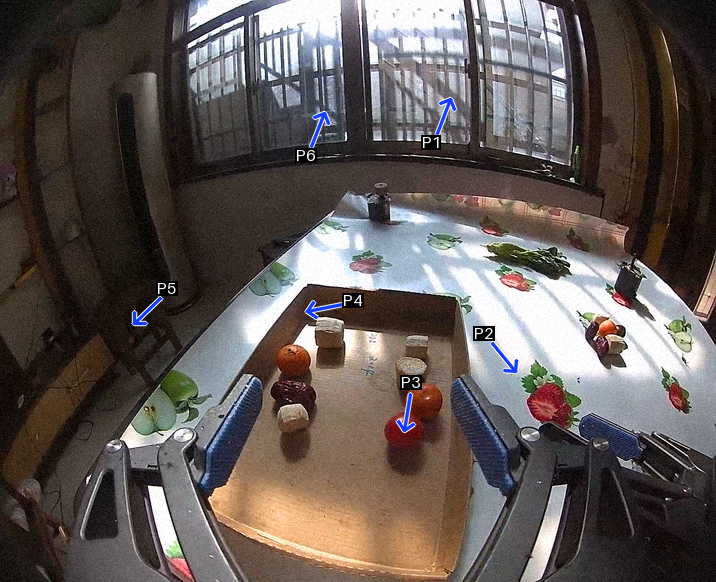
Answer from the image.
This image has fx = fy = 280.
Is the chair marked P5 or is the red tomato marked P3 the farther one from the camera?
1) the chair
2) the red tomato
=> 1
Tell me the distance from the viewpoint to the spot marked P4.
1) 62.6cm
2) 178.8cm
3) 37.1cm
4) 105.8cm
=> 3
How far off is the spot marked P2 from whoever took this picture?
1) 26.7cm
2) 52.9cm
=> 1
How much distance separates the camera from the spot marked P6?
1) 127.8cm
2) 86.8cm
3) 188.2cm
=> 1
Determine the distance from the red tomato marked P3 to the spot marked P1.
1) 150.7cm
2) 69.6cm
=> 1
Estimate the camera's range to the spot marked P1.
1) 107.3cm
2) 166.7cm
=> 1
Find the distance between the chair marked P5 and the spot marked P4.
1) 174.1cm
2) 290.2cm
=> 1
